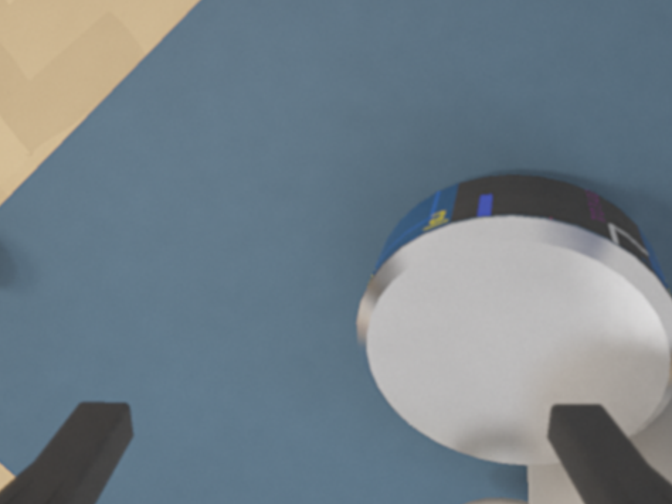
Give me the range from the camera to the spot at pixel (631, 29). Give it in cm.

13.7 cm

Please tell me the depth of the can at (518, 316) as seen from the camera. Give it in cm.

14.5 cm

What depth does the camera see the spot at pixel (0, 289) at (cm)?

25.1 cm

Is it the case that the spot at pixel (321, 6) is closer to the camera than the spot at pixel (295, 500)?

yes

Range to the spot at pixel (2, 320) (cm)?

26.2 cm

